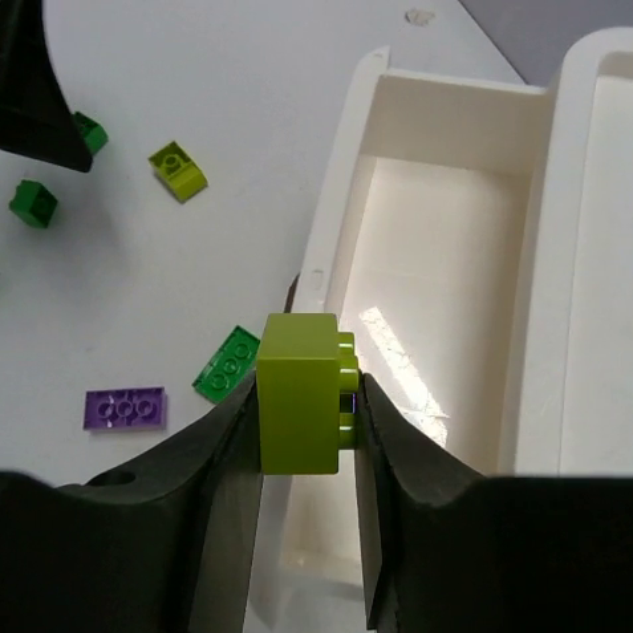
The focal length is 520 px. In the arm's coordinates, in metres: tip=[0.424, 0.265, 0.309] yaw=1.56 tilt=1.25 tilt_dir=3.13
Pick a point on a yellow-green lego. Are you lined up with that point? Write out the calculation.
Yellow-green lego: pixel (305, 358)
Going straight down, the gripper lands at: (312, 384)
Error right in the image ~ 0.000 m
Error up in the image ~ -0.001 m
Image right, in the arm's axes = (cos(yaw), sin(yaw)) = (cos(1.56), sin(1.56)) = (0.011, 1.000)
Image up, in the arm's axes = (-sin(yaw), cos(yaw)) = (-1.000, 0.011)
Move = error right * image right + error up * image up = 0.000 * (0.011, 1.000) + (-0.001) * (-1.000, 0.011) = (0.001, 0.000) m
Target = tip + move = (0.424, 0.265) + (0.001, 0.000) = (0.425, 0.265) m
Distance to move = sqrt(0.001**2 + 0.000**2) = 0.001 m
Lined up (within 0.02 m)? 0.001 < 0.02, so yes
